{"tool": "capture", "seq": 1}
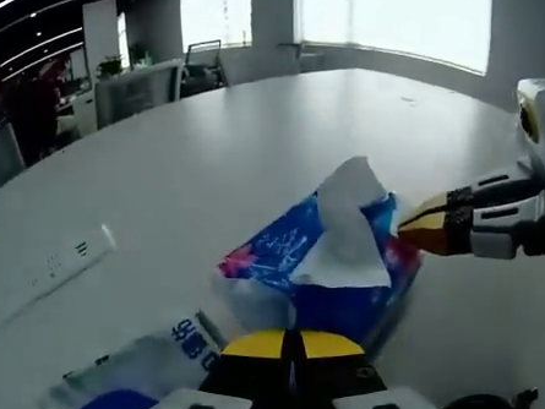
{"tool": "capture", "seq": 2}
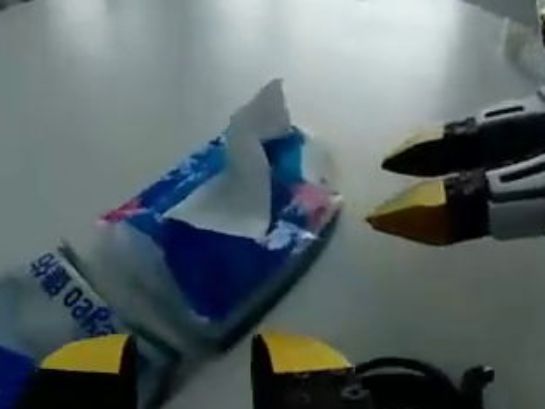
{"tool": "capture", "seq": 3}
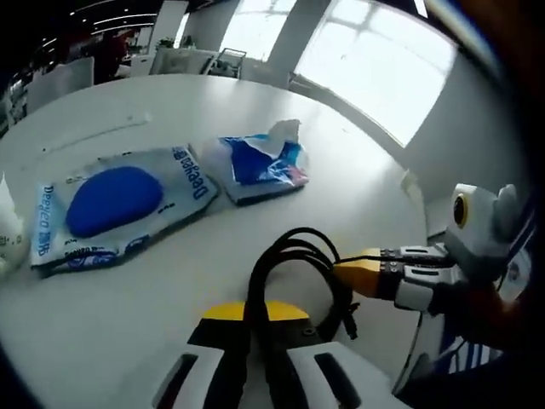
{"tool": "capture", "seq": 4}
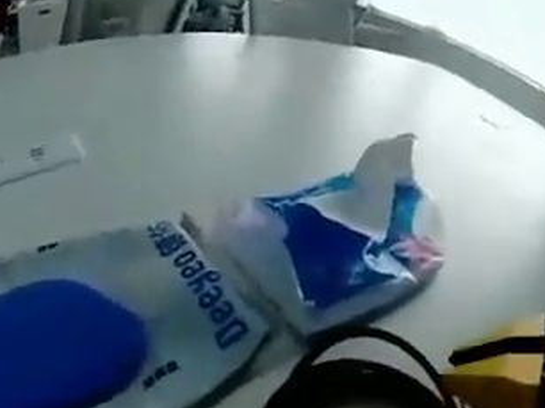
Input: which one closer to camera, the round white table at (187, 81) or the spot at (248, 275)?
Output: The spot at (248, 275).
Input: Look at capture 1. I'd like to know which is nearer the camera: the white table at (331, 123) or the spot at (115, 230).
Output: The spot at (115, 230).
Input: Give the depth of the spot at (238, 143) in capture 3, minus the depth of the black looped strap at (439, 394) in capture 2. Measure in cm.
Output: 3.4 cm.
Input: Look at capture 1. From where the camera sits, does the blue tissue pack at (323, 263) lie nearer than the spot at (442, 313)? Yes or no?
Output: Yes.
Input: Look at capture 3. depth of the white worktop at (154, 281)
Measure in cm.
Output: 11.8 cm.
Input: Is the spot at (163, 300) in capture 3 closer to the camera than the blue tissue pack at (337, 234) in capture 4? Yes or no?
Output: Yes.
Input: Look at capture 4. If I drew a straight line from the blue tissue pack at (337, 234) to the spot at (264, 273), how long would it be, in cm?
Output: 4.5 cm.
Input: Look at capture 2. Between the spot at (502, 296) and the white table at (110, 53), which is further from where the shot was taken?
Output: The white table at (110, 53).
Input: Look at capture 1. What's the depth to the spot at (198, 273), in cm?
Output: 21.7 cm.
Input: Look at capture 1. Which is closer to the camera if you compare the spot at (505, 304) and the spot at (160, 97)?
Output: The spot at (505, 304).
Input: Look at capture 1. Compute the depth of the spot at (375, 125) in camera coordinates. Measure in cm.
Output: 43.8 cm.
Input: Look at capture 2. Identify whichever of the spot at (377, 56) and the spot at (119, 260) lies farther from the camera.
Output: The spot at (377, 56).
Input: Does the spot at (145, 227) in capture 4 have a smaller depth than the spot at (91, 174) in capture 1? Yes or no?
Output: Yes.
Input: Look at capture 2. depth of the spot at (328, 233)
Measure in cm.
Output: 23.5 cm.
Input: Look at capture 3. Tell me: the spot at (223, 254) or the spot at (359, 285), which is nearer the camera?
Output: The spot at (359, 285).
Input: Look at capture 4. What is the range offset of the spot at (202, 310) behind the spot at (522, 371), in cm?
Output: 7.3 cm.
